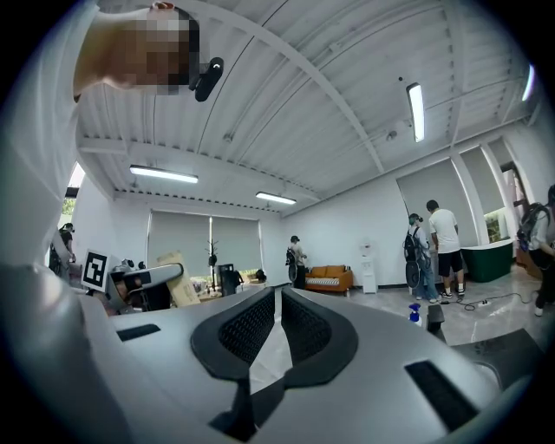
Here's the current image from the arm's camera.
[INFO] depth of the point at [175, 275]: 0.6 feet
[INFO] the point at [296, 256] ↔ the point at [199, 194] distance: 10.1 feet
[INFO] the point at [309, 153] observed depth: 7.1 feet
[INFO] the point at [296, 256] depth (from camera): 11.3 feet
